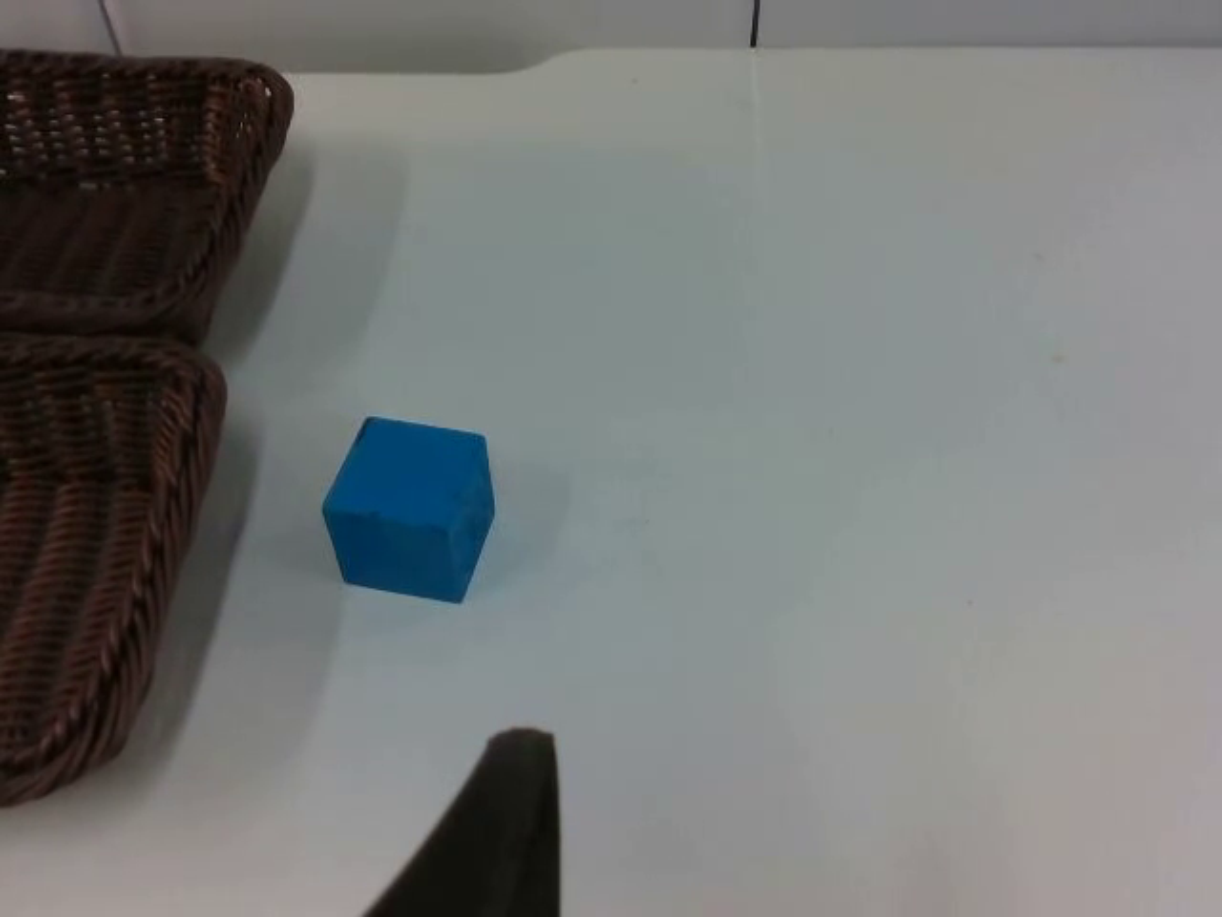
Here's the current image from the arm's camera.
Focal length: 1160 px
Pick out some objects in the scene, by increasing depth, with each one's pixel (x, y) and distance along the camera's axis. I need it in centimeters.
blue cube: [409, 509], 43.5 cm
brown wicker basket: [107, 446], 48.4 cm
brown wicker basket: [130, 190], 61.2 cm

